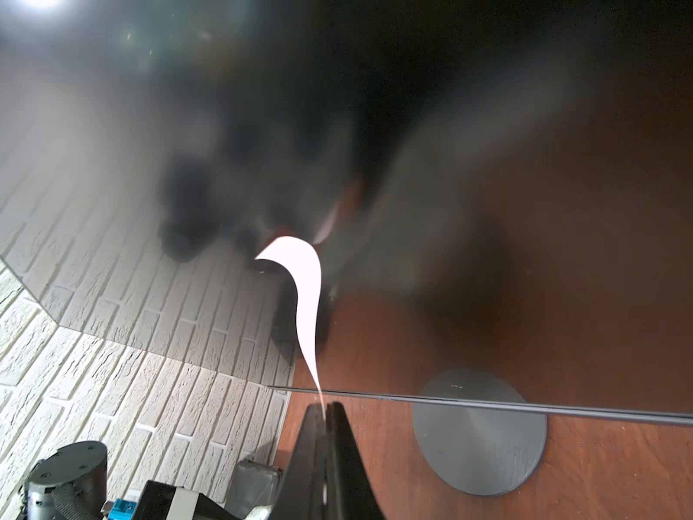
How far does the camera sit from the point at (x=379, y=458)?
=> Estimated at 52.2 cm.
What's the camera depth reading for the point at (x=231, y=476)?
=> It's 71.6 cm away.
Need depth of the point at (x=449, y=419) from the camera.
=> Approximately 45.2 cm.
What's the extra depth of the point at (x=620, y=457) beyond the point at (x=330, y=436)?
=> The gap is 23.1 cm.
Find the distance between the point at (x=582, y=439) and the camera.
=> About 33.4 cm from the camera.
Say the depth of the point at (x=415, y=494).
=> Somewhere near 44.7 cm.
